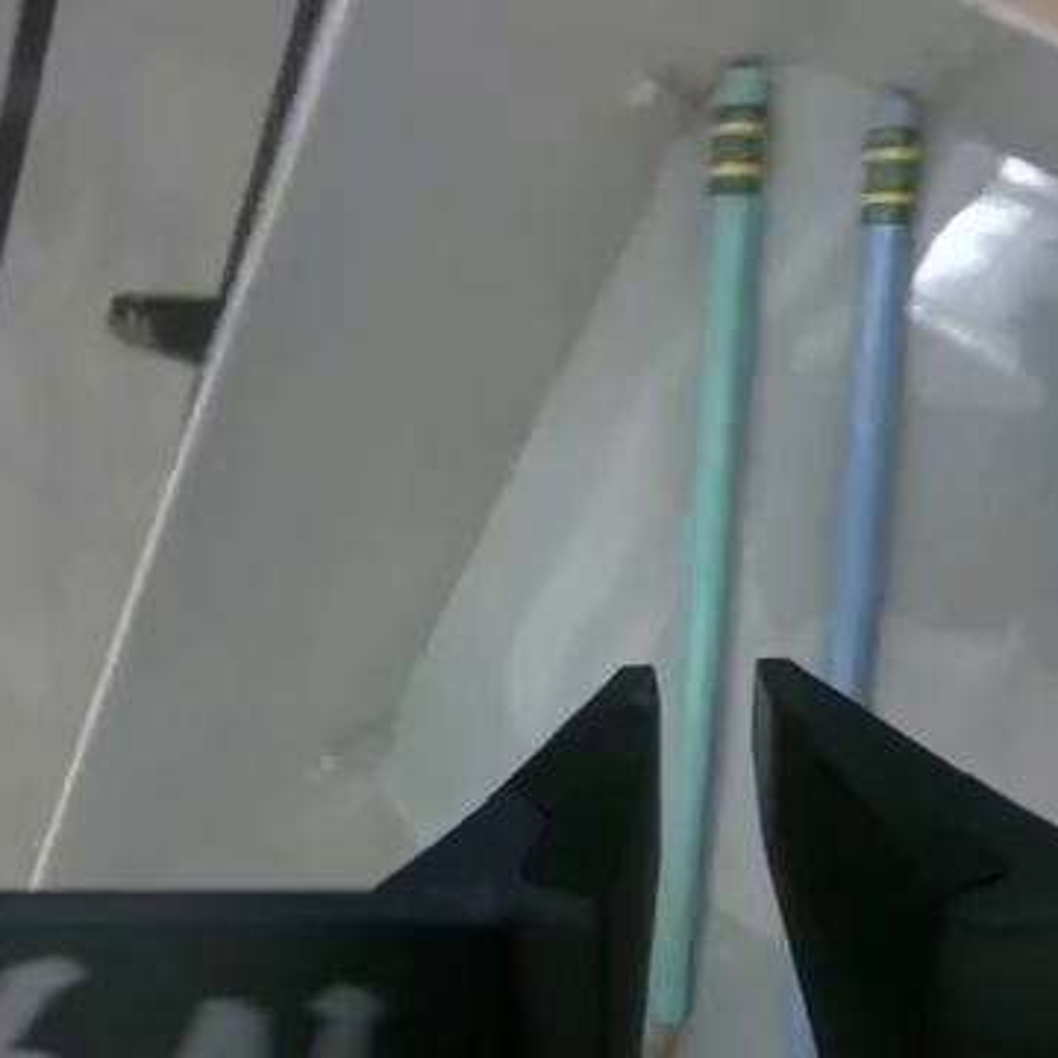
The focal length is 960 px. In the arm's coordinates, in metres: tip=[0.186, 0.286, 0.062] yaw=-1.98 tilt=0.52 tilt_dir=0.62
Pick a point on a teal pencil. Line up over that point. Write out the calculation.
Teal pencil: at (736, 180)
Where the gripper would land: (833, 615)
Gap right in the image ≈ -0.016 m
Gap up in the image ≈ 0.075 m
Image right, in the arm's axes = (cos(yaw), sin(yaw)) = (cos(-1.98), sin(-1.98)) = (-0.398, -0.917)
Image up, in the arm's axes = (-sin(yaw), cos(yaw)) = (0.917, -0.398)
Move = gap right × image right + gap up × image up = -0.016 × (-0.398, -0.917) + 0.075 × (0.917, -0.398) = (0.075, -0.015) m
Target = tip + move = (0.186, 0.286) + (0.075, -0.015) = (0.261, 0.271) m
Length of the move = √(0.075² + (-0.015)²) = 0.076 m
Lined up to begin with (within 0.02 m)? 0.076 ≥ 0.02, so no
